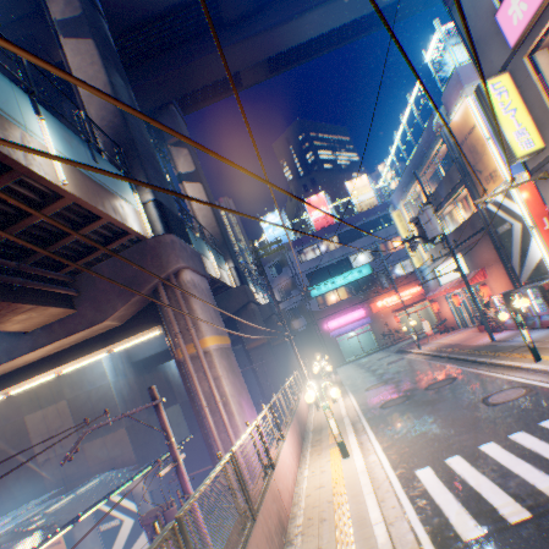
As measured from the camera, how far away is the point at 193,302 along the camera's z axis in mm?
14877

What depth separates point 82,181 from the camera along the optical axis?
37.7 feet

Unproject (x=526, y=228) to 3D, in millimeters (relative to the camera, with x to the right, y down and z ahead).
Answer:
(11328, -2011, 17327)

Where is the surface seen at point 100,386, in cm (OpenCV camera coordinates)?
(-1093, 723, 2468)

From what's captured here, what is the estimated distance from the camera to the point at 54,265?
14.4m

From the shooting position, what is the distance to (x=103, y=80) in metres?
16.9

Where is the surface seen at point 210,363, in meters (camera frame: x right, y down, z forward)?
(-2.35, 3.40, 14.48)

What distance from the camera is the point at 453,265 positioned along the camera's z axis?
28.0 m

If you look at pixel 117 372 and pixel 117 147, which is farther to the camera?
pixel 117 372

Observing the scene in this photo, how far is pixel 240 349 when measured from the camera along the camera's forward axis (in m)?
74.0

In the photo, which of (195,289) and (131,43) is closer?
(195,289)

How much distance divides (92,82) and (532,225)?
19665 millimetres

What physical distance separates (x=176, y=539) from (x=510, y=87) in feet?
44.6

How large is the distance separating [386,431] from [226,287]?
1758cm

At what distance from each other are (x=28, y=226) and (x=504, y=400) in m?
14.2

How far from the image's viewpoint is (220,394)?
1424cm

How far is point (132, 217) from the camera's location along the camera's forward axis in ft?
46.8

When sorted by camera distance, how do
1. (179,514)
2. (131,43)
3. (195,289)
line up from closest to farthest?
1. (179,514)
2. (195,289)
3. (131,43)

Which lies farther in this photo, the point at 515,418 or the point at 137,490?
the point at 137,490

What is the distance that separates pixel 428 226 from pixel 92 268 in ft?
51.9

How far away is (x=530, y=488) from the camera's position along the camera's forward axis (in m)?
6.13

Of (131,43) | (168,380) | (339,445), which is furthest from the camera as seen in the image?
(168,380)

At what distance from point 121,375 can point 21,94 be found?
20002mm
